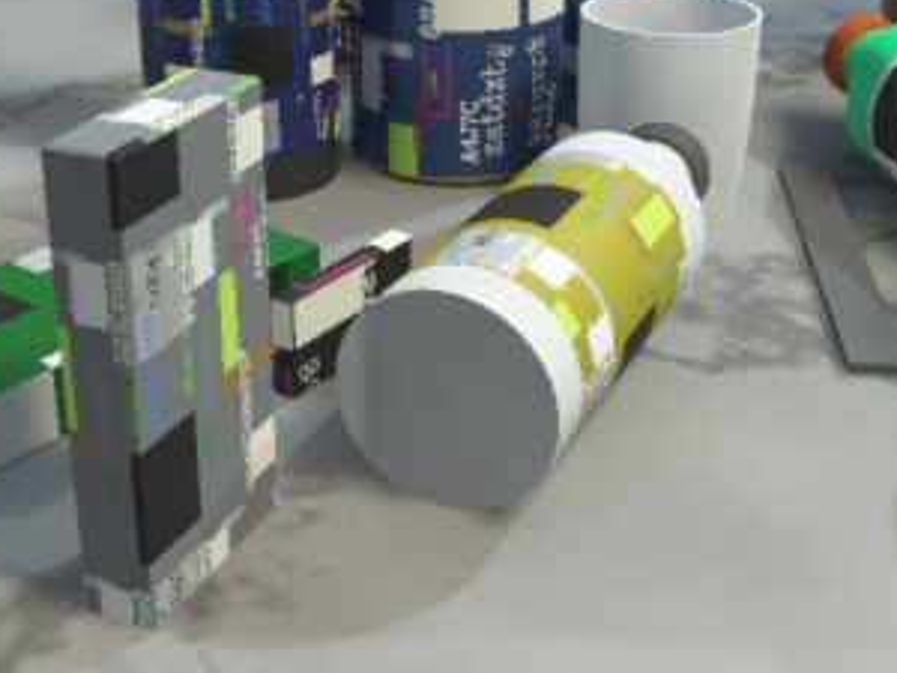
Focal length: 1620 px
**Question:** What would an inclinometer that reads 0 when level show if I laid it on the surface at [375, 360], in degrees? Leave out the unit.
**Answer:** 90

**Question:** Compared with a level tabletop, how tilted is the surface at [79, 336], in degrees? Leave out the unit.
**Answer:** 90

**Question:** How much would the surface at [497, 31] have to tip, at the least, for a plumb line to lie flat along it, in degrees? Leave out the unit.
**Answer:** 0

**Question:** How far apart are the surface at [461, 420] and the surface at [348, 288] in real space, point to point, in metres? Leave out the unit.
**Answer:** 0.08

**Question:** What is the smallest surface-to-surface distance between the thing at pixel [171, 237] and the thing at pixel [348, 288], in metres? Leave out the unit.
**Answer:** 0.05

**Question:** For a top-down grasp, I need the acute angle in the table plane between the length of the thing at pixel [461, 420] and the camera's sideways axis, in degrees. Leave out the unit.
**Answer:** 66

